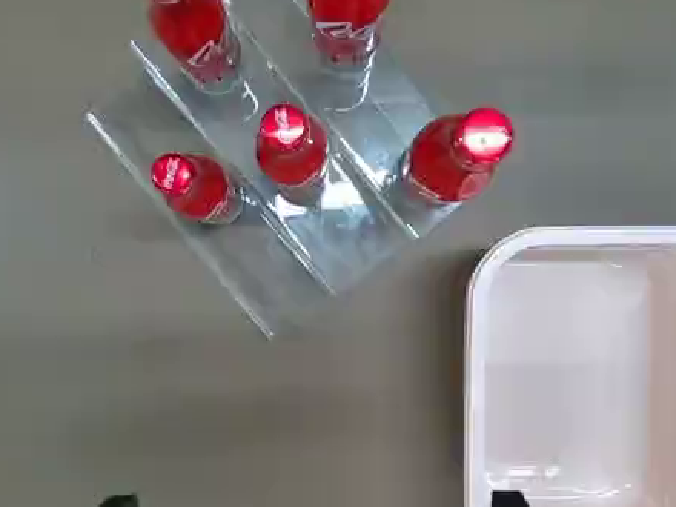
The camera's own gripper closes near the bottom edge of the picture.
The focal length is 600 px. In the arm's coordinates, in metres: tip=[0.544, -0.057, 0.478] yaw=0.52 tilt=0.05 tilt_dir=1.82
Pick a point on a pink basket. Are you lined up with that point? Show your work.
Pink basket: pixel (478, 409)
Spot straight below the gripper: (341, 311)
Error right in the image ≈ 0.114 m
Error up in the image ≈ -0.068 m
Image right, in the arm's axes = (cos(yaw), sin(yaw)) = (cos(0.52), sin(0.52)) = (0.868, 0.497)
Image up, in the arm's axes = (-sin(yaw), cos(yaw)) = (-0.497, 0.868)
Move = error right · image right + error up · image up = 0.114 · (0.868, 0.497) + (-0.068) · (-0.497, 0.868) = (0.133, -0.002) m
New position = tip + move = (0.544, -0.057) + (0.133, -0.002) = (0.677, -0.059) m
Distance to move = √(0.133² + (-0.002)²) = 0.133 m
Lined up (within 0.02 m)? 0.133 ≥ 0.02, so no
